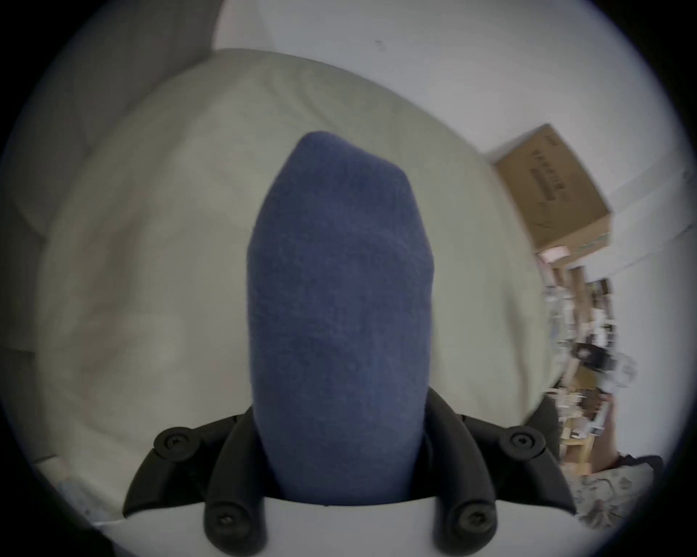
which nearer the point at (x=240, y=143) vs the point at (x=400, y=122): The point at (x=240, y=143)
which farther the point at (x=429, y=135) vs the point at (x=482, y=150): The point at (x=482, y=150)
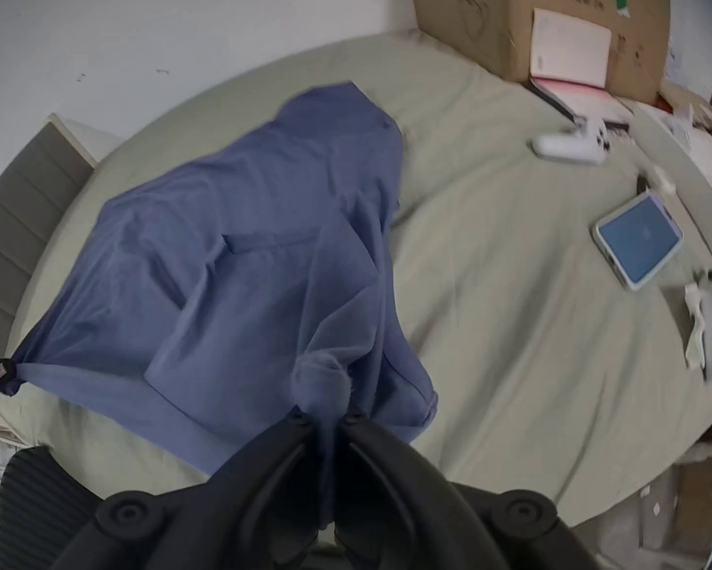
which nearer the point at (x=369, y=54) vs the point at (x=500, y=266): The point at (x=500, y=266)
